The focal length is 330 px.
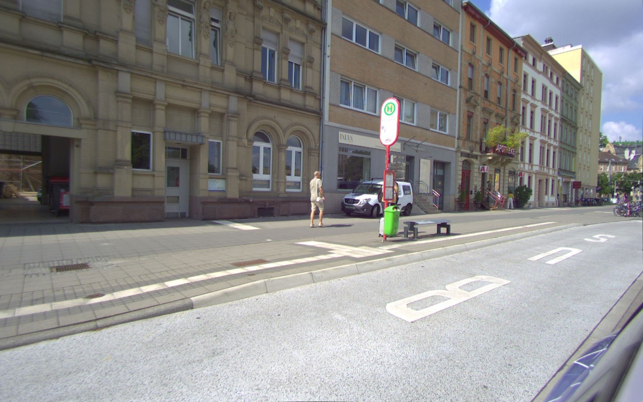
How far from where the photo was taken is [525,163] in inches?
1372

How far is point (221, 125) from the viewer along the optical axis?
1313 centimetres

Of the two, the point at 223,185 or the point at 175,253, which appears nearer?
the point at 175,253

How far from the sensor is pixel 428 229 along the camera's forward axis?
446 inches

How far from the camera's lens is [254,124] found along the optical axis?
45.8ft

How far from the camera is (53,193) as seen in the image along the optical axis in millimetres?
11598

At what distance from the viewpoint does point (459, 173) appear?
25.3 metres

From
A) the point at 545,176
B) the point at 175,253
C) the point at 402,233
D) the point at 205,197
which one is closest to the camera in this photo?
the point at 175,253

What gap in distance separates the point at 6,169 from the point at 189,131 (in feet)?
104

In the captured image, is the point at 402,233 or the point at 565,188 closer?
the point at 402,233

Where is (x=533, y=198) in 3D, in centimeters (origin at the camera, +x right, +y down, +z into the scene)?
(2390, 15, 3673)

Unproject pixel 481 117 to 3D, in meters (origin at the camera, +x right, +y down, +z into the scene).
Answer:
(13.57, -6.36, 27.42)

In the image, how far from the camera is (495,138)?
88.8 feet

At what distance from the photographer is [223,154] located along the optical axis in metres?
13.0

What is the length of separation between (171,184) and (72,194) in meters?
4.16

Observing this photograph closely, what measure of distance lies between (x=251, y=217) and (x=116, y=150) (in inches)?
209

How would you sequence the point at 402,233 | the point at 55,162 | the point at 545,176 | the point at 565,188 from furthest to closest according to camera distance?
the point at 565,188, the point at 545,176, the point at 55,162, the point at 402,233

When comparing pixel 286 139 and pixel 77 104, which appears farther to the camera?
pixel 286 139

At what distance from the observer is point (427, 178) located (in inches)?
890

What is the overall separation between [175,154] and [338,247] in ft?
27.5

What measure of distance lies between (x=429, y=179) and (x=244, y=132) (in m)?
14.2

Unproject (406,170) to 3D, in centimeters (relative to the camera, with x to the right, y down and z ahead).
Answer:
(569, -163, 2117)

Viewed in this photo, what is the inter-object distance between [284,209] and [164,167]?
5364mm
